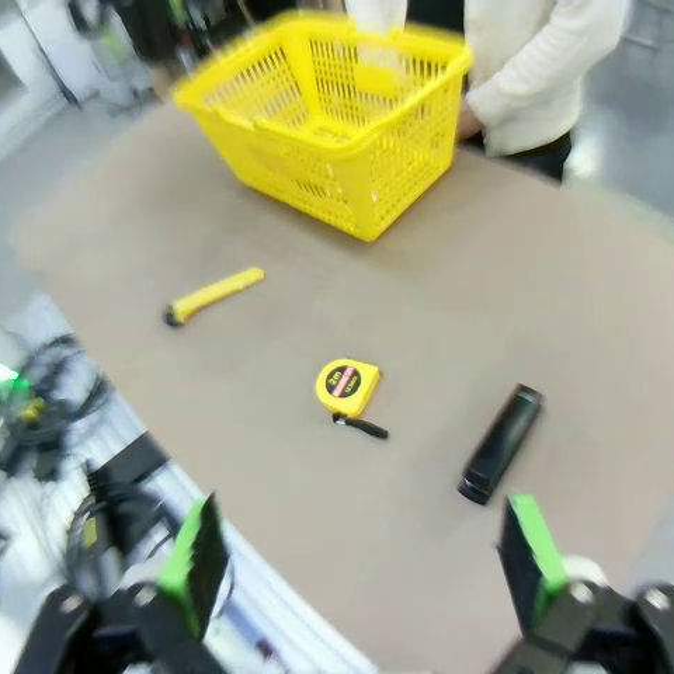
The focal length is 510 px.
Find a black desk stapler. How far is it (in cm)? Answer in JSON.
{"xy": [500, 444], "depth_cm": 44.4}
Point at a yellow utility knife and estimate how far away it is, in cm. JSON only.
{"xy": [214, 295], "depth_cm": 64.9}
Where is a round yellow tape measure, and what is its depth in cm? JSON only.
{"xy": [346, 386], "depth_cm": 53.0}
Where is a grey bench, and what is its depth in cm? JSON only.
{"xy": [582, 311], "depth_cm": 54.1}
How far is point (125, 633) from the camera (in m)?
0.088
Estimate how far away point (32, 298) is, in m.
2.199
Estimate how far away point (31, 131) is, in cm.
337.0
